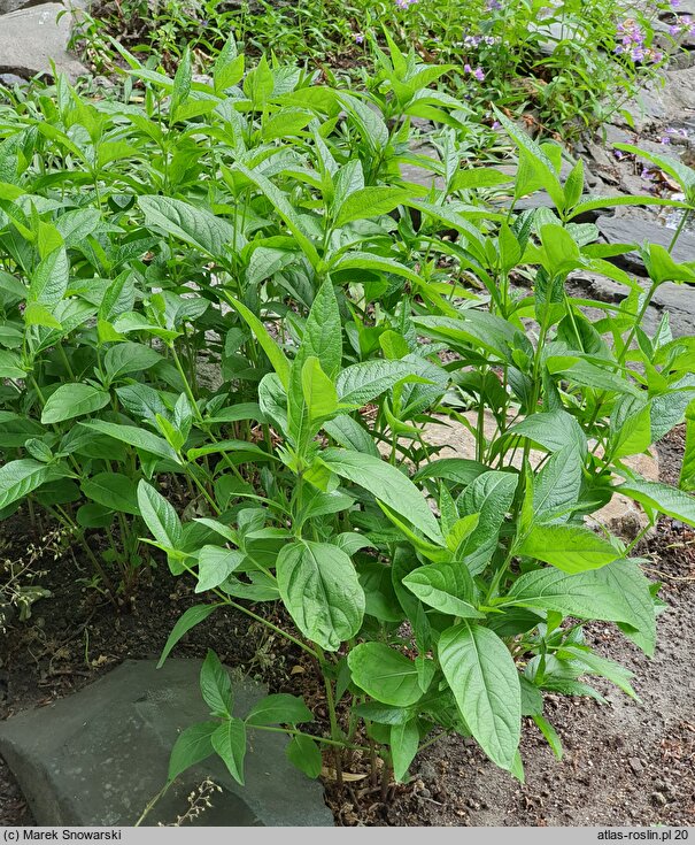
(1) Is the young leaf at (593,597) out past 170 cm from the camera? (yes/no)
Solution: No.
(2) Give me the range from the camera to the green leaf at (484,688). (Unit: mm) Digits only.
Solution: 816
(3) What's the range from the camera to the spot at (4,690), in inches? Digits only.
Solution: 48.8
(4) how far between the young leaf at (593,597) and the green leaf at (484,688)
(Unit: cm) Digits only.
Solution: 9.6
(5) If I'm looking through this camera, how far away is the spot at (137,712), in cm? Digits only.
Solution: 116.2
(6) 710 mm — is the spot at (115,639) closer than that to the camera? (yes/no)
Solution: No.
